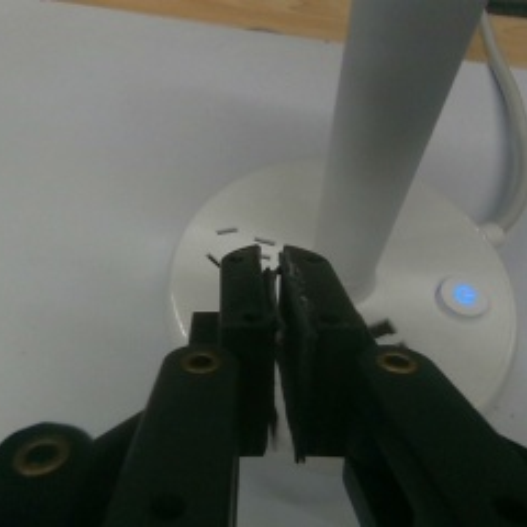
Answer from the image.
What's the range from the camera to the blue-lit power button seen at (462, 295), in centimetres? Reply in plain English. The blue-lit power button seen at (462, 295) appears at a camera distance of 15.6 centimetres.
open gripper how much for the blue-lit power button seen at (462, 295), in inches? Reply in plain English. The real-world width of the blue-lit power button seen at (462, 295) is close to 0.7 inches.
